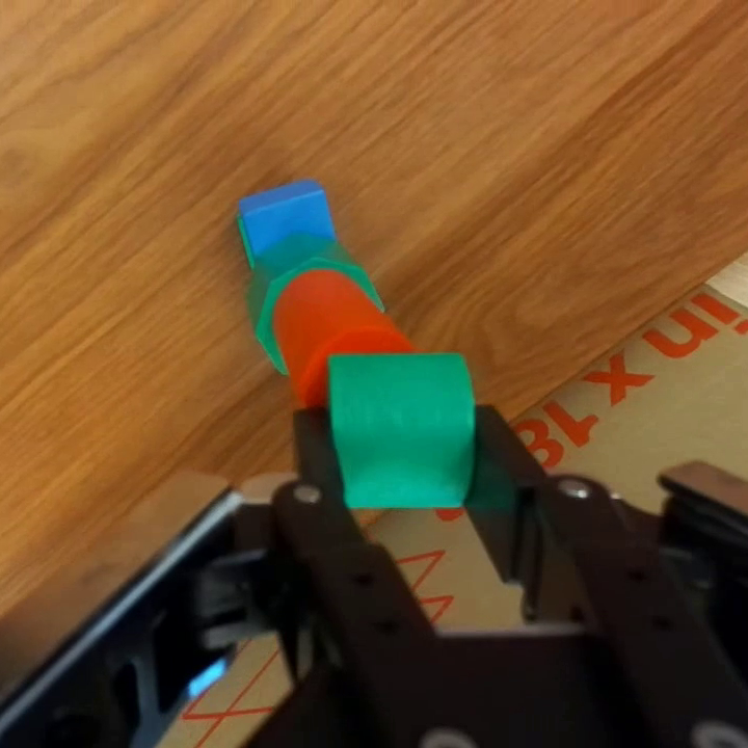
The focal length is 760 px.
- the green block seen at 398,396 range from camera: 15.8 cm
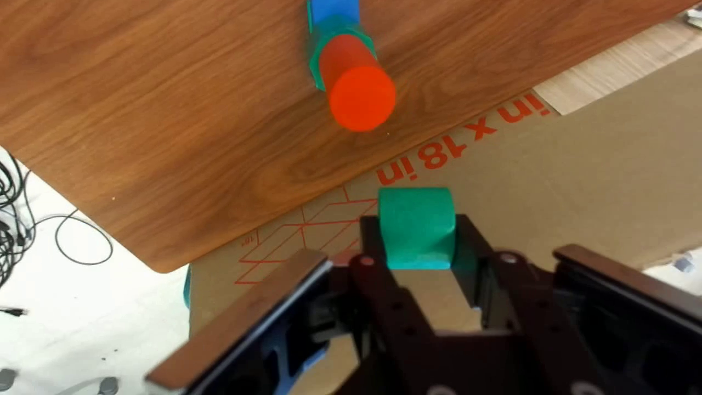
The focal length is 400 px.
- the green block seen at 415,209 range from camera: 15.8 cm
